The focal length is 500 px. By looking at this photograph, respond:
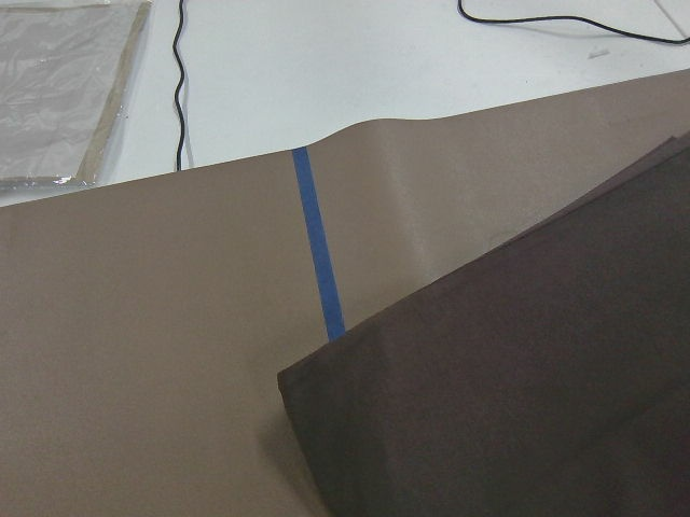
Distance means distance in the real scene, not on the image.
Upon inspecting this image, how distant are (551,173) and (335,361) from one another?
0.588ft

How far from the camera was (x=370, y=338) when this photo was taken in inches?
10.35

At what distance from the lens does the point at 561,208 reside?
0.300 m

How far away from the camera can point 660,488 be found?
222mm

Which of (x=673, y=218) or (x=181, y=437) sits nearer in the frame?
(x=181, y=437)

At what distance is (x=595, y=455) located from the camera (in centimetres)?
22.9

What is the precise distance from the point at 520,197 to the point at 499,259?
48 mm

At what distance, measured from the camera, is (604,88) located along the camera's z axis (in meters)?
0.344

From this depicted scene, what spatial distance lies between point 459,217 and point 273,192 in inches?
4.67

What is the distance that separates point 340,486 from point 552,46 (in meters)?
0.486

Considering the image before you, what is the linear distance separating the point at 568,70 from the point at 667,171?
0.238 metres

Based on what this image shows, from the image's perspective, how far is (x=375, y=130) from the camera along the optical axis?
0.338m

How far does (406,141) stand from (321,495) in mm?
221

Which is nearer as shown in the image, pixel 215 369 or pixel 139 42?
pixel 215 369

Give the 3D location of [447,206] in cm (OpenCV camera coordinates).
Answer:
(6.3, -3.4, 30.8)

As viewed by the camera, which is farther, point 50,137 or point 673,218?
point 50,137

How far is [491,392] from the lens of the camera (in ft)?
0.801

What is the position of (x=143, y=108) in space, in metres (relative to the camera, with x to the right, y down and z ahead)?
(-0.208, -0.159, 0.518)

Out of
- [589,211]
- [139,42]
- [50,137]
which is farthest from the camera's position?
[139,42]

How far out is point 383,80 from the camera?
1.682 feet

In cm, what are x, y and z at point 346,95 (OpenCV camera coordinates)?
(0.1, -16.8, 50.6)

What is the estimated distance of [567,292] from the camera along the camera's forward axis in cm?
26.7

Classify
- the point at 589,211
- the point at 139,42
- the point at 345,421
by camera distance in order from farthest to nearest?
the point at 139,42 → the point at 589,211 → the point at 345,421
